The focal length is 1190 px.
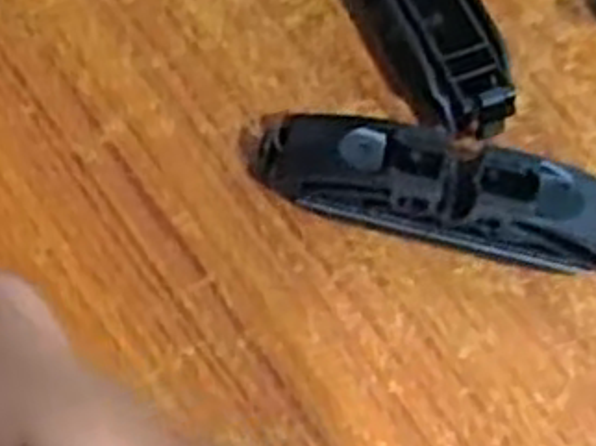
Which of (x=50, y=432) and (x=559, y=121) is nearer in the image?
(x=50, y=432)

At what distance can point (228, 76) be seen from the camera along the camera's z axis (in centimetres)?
26.9

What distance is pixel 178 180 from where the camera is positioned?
258 millimetres

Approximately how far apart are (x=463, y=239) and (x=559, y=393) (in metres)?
0.037

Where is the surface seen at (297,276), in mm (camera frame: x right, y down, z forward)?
(0, 11, 252)

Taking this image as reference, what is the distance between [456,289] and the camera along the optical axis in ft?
0.833

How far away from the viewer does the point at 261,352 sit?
24.4cm

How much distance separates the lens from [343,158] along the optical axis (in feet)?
0.805

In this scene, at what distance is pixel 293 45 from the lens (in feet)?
0.901

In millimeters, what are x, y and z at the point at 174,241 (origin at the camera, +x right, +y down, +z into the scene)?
(-26, 4, 253)

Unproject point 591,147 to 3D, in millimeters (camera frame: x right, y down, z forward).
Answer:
(65, -17, 271)

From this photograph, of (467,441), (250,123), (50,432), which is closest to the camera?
(50,432)

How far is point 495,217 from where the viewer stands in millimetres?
244

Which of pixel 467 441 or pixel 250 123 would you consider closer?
pixel 467 441

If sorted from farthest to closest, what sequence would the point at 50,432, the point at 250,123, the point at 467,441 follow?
the point at 250,123
the point at 467,441
the point at 50,432

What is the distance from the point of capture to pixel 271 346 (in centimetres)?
24.5

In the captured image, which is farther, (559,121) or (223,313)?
(559,121)

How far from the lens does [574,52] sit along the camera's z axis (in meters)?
0.280

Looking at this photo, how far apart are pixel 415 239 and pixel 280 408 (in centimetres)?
4.7

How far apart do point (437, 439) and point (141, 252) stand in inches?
2.84

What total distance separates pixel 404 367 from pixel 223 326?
0.038 metres

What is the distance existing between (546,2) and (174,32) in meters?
0.088

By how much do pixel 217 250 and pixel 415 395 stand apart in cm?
5.1
